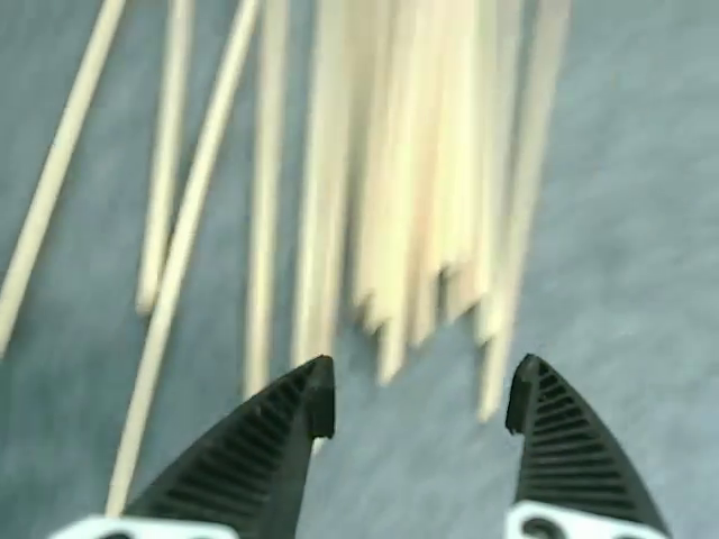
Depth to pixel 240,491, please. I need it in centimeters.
8.5
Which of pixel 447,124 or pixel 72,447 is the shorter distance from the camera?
pixel 72,447
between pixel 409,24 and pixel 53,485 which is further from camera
pixel 409,24
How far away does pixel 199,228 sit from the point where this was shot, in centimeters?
17.5
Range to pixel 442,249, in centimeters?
19.1
